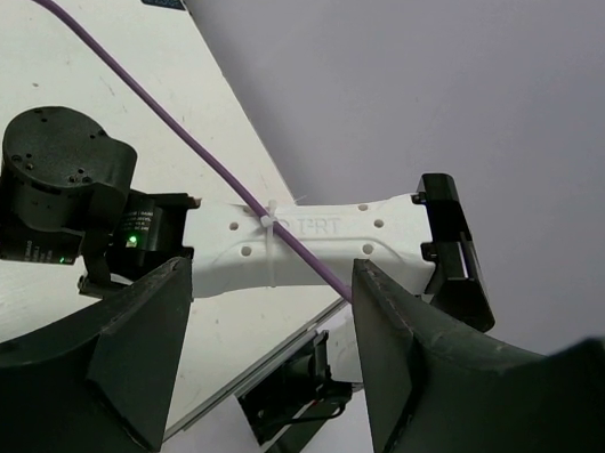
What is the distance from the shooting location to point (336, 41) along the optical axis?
80.3 cm

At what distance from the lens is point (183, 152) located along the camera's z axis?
2.387 ft

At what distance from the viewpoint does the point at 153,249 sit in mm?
306

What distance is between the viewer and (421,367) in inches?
2.84

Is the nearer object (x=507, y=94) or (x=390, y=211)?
(x=390, y=211)

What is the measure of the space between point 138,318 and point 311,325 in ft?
2.260

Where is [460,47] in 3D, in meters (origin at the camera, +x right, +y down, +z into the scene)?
(0.246, -0.279, 0.697)

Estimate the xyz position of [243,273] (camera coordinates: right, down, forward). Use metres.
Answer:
(-0.043, 0.034, 0.323)

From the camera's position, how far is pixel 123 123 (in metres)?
0.667

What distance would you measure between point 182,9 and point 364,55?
15.62 inches

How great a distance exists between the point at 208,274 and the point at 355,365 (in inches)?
11.25

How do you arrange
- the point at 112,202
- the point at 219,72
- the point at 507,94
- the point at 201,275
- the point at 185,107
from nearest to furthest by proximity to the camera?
the point at 112,202, the point at 201,275, the point at 507,94, the point at 185,107, the point at 219,72

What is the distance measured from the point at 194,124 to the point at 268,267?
20.65 inches

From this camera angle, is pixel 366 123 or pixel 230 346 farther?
pixel 366 123

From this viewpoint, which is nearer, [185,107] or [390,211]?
[390,211]

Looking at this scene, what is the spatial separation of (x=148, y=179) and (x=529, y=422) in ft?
2.187

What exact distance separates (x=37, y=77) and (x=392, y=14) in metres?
0.554

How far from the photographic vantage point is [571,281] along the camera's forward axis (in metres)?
0.700

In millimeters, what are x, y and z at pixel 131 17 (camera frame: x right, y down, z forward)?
(-304, -373, 776)

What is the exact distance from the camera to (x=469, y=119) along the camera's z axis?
2.351 feet

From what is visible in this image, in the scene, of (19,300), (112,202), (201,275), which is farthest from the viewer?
(19,300)

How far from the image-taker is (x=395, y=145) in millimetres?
795

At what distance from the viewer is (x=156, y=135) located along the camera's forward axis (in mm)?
705
